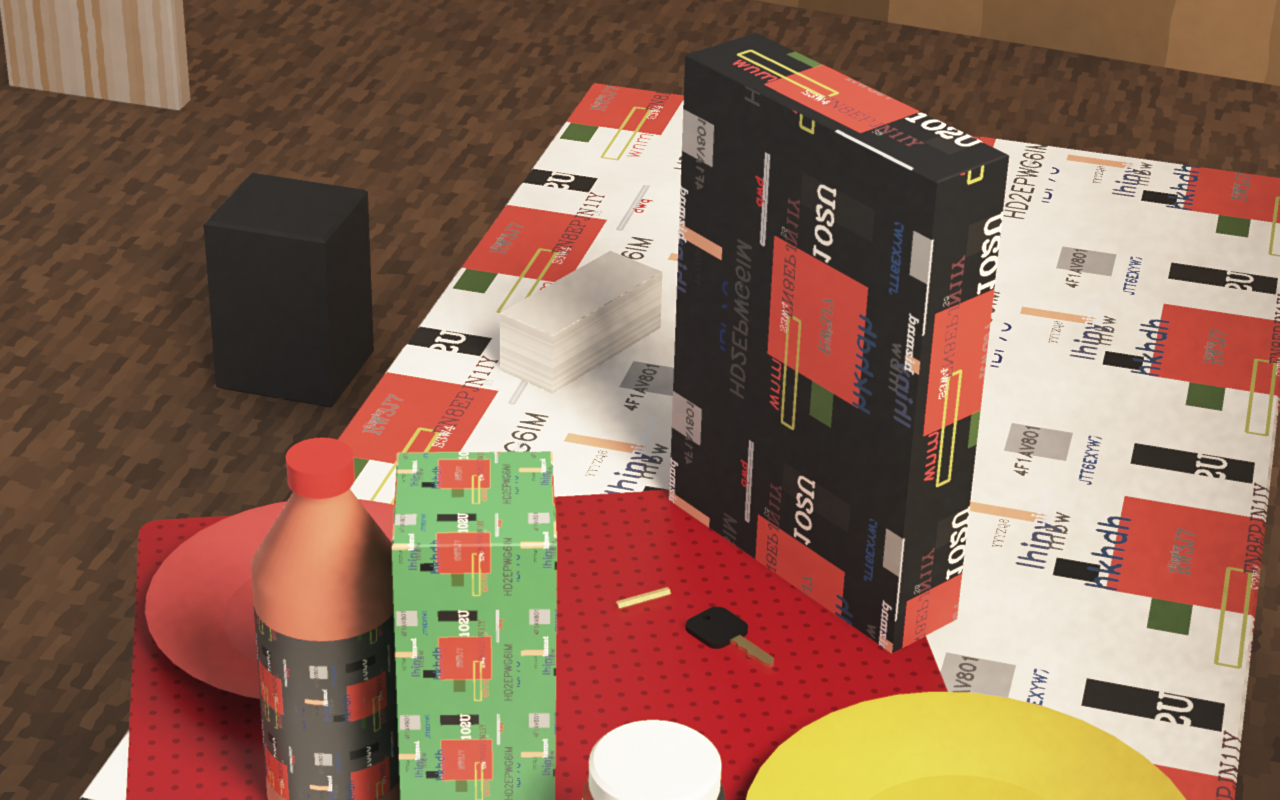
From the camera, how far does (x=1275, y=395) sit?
155.1 centimetres

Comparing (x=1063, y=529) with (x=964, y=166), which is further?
(x=1063, y=529)

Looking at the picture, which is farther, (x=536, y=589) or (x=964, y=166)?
(x=964, y=166)

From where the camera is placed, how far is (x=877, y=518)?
4.220 feet

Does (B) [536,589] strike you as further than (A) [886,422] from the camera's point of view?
No

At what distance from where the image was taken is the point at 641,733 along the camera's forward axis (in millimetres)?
1087

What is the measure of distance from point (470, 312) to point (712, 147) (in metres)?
0.362

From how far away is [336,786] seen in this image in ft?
3.837

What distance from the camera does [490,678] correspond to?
109.3 centimetres

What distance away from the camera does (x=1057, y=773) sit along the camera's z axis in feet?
4.006

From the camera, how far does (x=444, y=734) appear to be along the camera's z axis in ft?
3.637

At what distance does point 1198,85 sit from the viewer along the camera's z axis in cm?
351.4

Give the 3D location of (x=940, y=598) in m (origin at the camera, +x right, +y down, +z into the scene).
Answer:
(0.160, 0.106, 1.322)

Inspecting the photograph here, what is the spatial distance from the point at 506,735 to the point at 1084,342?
2.064 ft

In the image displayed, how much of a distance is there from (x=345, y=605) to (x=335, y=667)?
1.35 inches

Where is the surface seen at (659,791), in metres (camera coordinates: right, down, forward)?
(0.008, 0.166, 1.055)

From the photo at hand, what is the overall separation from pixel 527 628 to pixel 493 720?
53 mm
